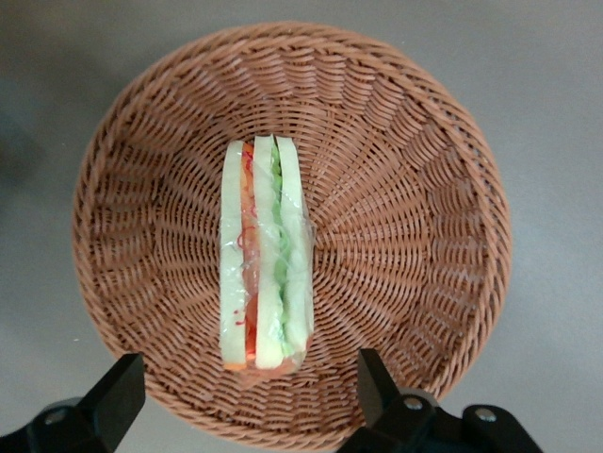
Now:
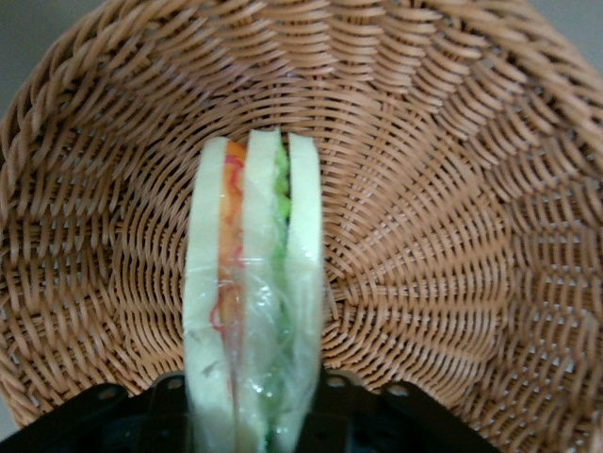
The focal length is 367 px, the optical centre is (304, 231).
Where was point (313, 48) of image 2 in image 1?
[276, 81]
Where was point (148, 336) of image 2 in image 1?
[183, 286]
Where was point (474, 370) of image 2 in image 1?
[412, 292]
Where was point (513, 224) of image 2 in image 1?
[425, 185]
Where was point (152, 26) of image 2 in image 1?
[176, 79]
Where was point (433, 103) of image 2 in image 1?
[360, 108]
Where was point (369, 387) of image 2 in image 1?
on the gripper
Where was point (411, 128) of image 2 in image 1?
[347, 126]
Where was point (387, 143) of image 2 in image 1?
[332, 137]
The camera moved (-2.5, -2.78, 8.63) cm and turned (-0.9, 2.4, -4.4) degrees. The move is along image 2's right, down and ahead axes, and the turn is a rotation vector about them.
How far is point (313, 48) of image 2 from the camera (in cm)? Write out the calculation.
In image 1: (276, 81)
Lens distortion: small
Without the rotation = (276, 81) rotated by (0.9, -2.4, 4.4) degrees = (272, 71)
Disparity in x = 272 - 313 = -41 px
Pixels from centre = 272 - 304 = -32 px
Depth = (focal length * move right - pixels from centre * move ahead) / disparity = (367 * (-2.5) - (-32) * 8.63) / (-41) = (-917.5 - (-276.16)) / (-41) = -641.34 / (-41) = 15.6 cm
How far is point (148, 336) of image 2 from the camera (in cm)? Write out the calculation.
In image 1: (183, 286)
Lens distortion: small
Without the rotation = (183, 286) rotated by (0.9, -2.4, 4.4) degrees = (162, 271)
Disparity in y = 271 - 336 = -65 px
Pixels from centre = 271 - 231 = 40 px
Depth = (focal length * move down - pixels from centre * move ahead) / disparity = (367 * (-2.78) - 40 * 8.63) / (-65) = (-1020.26 - 345.2) / (-65) = -1365.46 / (-65) = 21.0 cm
